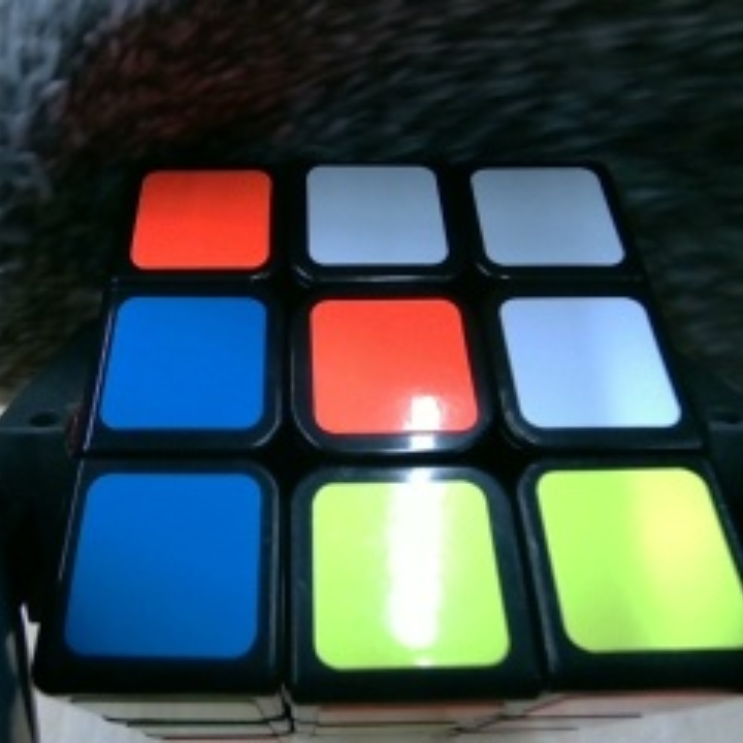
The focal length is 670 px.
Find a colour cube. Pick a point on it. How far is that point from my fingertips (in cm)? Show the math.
Where the fingertips would meet: pixel (369, 383), depth ~ 11.2 cm
Colour cube: pixel (404, 534), depth ~ 6.4 cm
Forward = object depth - fingertip depth = 6.4 - 11.2 = -4.8 cm
Right of the fingertips ~ -0.1 cm
Down from the fingertips ~ 1.4 cm
Straight-line distance = sqrt(forward**2 + right**2 + down**2) = sqrt((-4.8)**2 + (-0.1)**2 + 1.4**2) = 5.0 cm
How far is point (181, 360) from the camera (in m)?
0.075
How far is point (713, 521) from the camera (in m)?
0.065
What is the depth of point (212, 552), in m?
0.064
